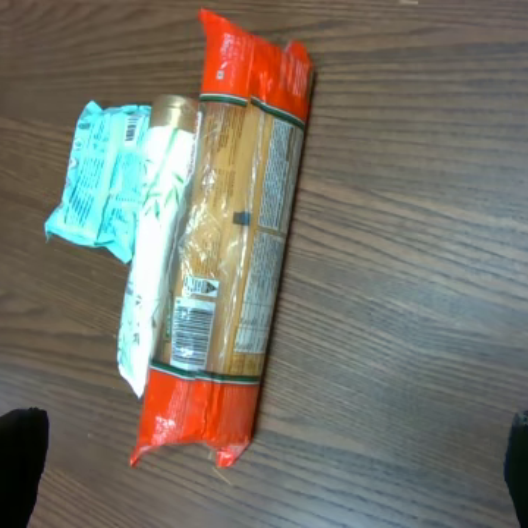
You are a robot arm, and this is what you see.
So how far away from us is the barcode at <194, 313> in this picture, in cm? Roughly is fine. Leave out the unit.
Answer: 30
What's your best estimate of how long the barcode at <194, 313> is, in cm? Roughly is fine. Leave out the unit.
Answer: 4
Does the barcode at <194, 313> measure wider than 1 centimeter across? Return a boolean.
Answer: true
